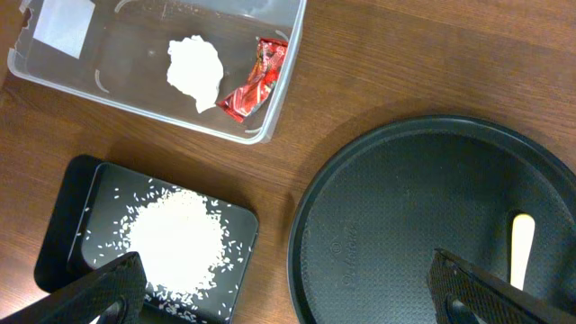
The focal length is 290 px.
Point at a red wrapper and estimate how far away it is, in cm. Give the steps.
Position in the image: (240, 103)
Edges: (231, 115), (282, 40)
Size in pixels = √((282 - 231)² + (115 - 40)²) = 91 px
Real size ≈ 11.7 cm
Distance from the camera = focal length × real size / size in pixels = 290 × 11.7 / 91 = 37.3 cm
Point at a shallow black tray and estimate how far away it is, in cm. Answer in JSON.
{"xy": [425, 187], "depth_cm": 36.9}
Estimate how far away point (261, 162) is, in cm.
39.9
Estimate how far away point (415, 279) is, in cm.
36.3
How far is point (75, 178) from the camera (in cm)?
40.0
